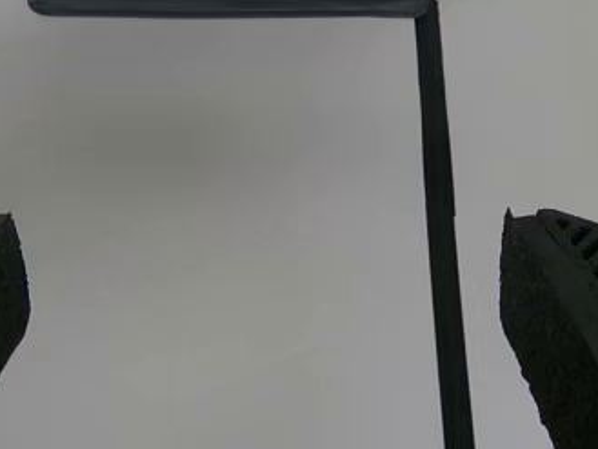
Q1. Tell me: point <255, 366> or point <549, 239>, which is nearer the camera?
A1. point <549, 239>

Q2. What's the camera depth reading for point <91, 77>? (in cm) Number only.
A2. 50.4

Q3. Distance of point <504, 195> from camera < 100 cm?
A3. Yep

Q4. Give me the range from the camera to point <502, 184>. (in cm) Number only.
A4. 48.0

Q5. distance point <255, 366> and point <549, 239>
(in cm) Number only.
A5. 34.4

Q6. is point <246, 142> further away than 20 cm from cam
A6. Yep

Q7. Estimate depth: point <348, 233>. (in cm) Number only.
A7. 46.4

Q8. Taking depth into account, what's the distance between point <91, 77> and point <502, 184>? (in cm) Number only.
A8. 29.6

